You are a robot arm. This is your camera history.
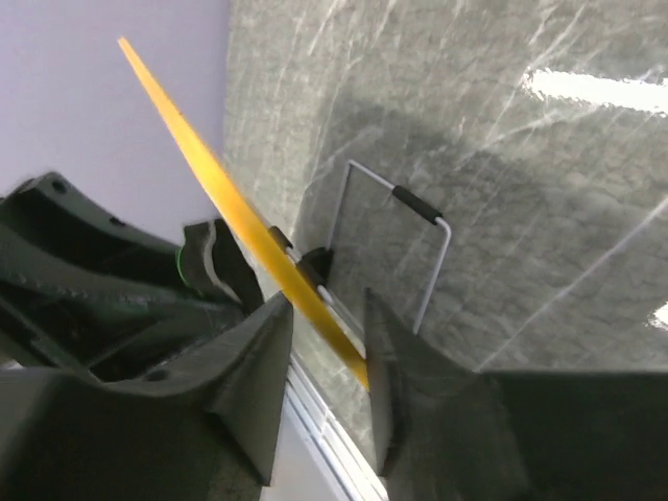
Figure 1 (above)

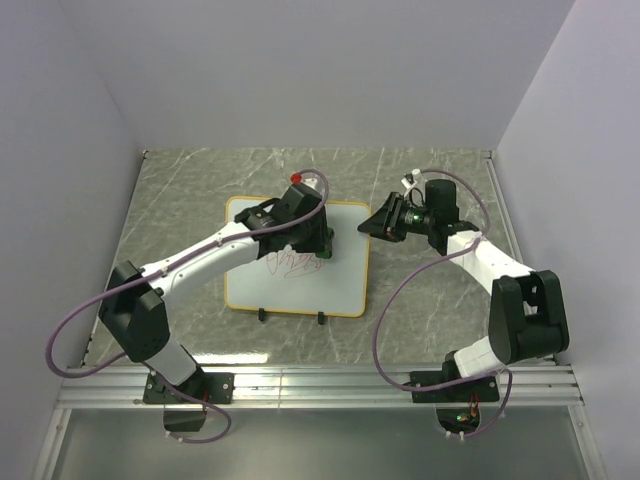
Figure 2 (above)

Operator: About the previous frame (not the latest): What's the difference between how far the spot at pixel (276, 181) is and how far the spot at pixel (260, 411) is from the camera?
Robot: I'd say 46.6 cm.
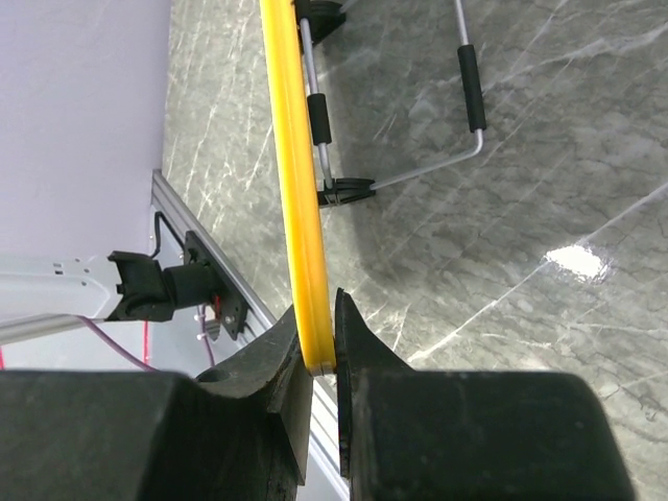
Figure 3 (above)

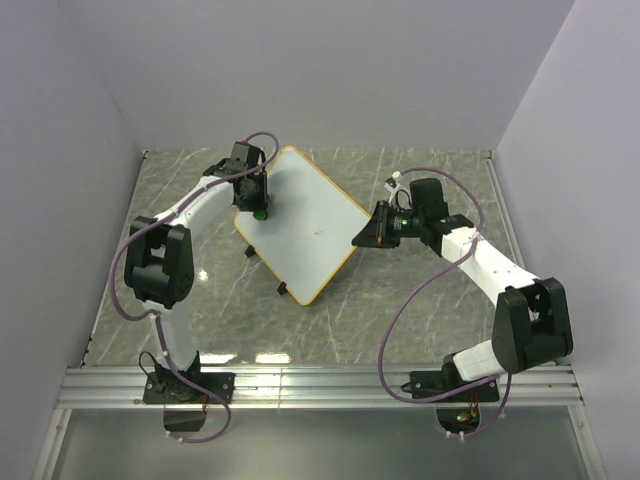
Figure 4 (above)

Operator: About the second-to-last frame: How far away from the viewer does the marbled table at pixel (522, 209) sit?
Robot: Roughly 24.8 cm.
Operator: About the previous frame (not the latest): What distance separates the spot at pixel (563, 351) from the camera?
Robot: 24.0 cm, roughly.
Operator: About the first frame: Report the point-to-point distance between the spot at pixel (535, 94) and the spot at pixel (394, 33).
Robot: About 14.8 cm, straight-line.
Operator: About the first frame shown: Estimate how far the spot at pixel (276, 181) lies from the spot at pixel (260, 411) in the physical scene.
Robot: Approximately 48.9 cm.
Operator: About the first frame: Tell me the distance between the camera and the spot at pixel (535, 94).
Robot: Depth: 23.7 cm.
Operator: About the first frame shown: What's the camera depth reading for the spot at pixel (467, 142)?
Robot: Roughly 28.2 cm from the viewpoint.
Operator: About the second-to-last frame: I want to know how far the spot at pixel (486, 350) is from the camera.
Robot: I'd say 27.9 cm.
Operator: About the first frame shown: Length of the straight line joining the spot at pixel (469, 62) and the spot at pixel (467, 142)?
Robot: Around 5.3 cm, point to point.
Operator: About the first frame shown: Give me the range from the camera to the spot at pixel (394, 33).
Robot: Around 33.5 cm.
